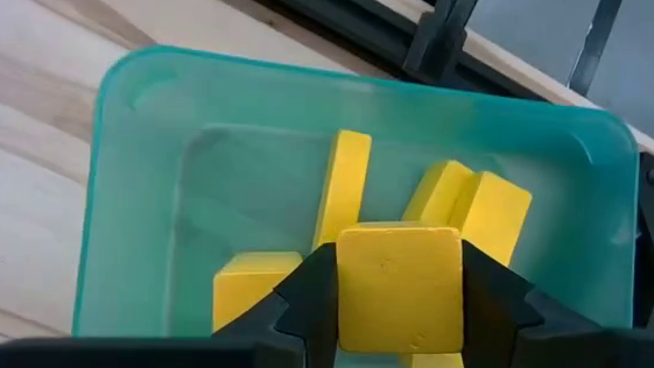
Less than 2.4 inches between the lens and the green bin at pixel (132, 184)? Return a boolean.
False
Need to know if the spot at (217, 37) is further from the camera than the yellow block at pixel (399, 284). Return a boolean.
True
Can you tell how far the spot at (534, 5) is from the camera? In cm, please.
117.1 centimetres
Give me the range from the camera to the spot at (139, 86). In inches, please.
4.8 inches
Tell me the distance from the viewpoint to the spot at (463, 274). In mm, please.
83 millimetres
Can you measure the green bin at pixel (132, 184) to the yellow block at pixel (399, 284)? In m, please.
0.100 metres
